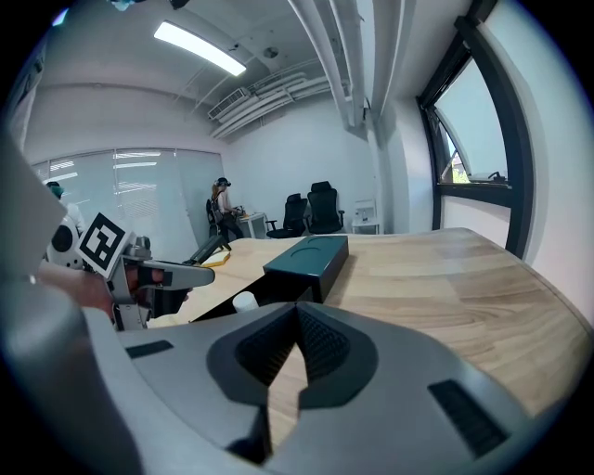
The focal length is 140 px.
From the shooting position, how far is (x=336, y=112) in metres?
1.953

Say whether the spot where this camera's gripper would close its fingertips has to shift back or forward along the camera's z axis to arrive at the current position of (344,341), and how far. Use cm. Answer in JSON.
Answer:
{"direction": "back", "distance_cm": 4.4}

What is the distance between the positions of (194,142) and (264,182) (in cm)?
175.5

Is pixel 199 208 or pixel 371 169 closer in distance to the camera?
pixel 371 169

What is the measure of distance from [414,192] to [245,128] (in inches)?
134.46

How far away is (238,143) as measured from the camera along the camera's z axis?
9.099ft

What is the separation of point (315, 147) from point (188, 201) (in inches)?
101.15

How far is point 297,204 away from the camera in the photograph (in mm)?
2535

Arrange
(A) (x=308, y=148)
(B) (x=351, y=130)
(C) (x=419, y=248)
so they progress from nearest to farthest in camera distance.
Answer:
1. (C) (x=419, y=248)
2. (B) (x=351, y=130)
3. (A) (x=308, y=148)

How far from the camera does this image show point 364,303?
0.241 metres

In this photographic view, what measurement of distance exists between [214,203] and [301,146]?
1960mm

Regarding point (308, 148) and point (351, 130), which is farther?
point (308, 148)

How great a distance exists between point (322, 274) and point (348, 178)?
2393 mm

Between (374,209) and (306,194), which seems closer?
(374,209)

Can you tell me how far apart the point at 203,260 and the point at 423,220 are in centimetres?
180.3

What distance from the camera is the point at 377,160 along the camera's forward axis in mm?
1607

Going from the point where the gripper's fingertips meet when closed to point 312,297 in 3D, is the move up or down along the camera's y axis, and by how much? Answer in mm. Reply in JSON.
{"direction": "down", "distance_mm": 73}

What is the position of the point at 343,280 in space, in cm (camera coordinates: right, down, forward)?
(11.4, 11.3, 32.8)

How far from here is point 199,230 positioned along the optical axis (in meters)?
2.468

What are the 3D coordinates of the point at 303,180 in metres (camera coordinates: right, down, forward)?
(0.102, -1.023, 2.535)

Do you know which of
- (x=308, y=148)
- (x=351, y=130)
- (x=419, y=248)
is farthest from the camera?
(x=308, y=148)

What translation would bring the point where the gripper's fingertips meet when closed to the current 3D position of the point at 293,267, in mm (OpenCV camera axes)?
(-1, 19, 196)

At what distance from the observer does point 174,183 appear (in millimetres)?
1994

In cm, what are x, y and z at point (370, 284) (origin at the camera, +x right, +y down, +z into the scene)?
(16.8, 11.4, 29.1)

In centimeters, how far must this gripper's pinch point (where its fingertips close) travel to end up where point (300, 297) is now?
13.6

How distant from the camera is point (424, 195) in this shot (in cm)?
104.3

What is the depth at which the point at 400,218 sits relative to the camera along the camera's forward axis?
149.3 cm
